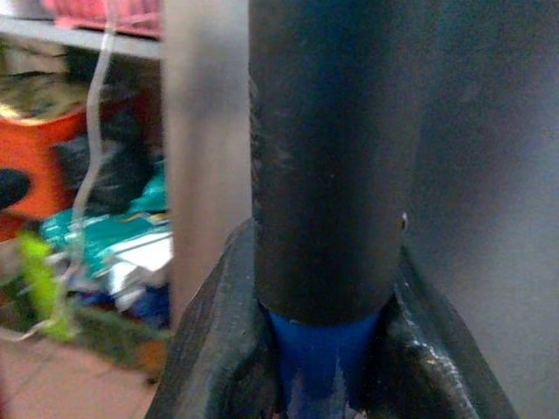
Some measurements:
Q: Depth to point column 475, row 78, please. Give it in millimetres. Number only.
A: 189
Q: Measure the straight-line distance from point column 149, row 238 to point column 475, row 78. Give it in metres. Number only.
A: 0.605
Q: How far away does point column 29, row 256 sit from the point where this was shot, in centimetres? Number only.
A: 83.4
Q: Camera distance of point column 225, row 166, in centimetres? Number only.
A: 26.1
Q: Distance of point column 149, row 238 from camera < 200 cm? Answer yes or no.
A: yes
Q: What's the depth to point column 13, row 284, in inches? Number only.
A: 34.3
